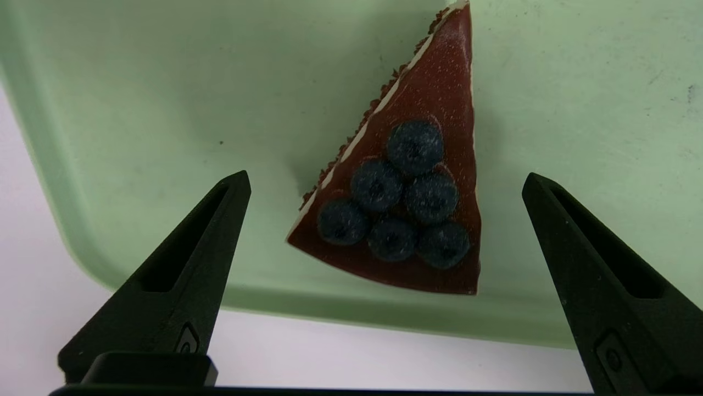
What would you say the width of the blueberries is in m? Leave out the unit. 0.014
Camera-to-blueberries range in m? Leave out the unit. 0.110
